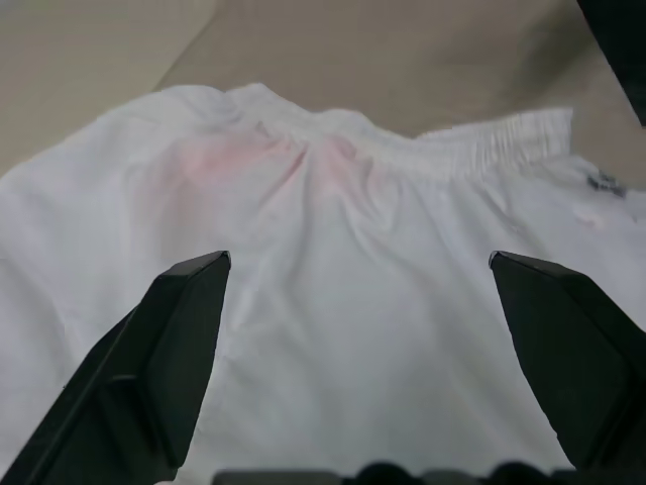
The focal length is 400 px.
Q: How much distance separates the camera from the pinkish blotch near (252,161)? Reply in plain English.
A: The z-distance from the camera to the pinkish blotch near (252,161) is 10.3 in.
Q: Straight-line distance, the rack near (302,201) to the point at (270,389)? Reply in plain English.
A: I can't see the rack here.
Q: 10 in — is the point at (300,280) closer than that to the camera?
A: Yes
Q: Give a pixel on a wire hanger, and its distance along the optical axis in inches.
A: I don't see the wire hanger anywhere in the frame.
Q: Which is farther out, the point at (528,213) or the point at (160,255)? Reply in plain English.
A: For the point at (528,213) versus the point at (160,255), the deeper object is the point at (160,255).
